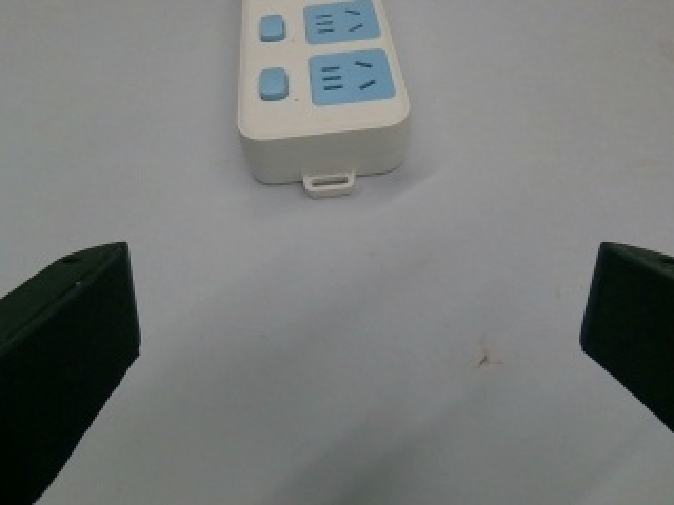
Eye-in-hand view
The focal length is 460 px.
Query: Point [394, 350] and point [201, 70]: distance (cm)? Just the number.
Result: 18.8
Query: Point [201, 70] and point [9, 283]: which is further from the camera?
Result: point [201, 70]
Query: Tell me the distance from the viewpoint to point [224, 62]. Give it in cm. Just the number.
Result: 25.2
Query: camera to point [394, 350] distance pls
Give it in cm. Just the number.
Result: 15.8
